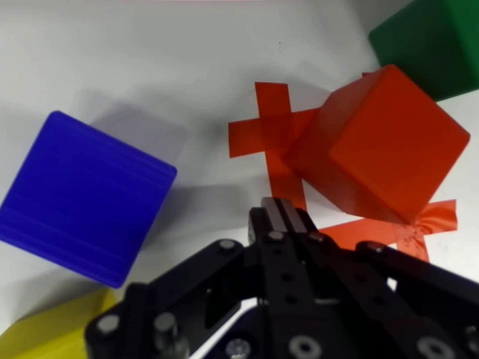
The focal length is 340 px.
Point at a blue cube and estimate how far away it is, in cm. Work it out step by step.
Location: (83, 199)
Opposite edges: (19, 171), (147, 232)
Span in pixels = √((147 - 19)² + (232 - 171)²) = 142 px
Real span ≈ 4.9 cm
Depth = focal length · real span / span in pixels = 340 · 4.9 / 142 = 11.7 cm
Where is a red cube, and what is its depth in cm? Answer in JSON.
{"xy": [394, 144], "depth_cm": 13.7}
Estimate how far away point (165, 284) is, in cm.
9.9
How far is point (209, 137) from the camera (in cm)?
17.9
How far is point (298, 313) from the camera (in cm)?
7.7
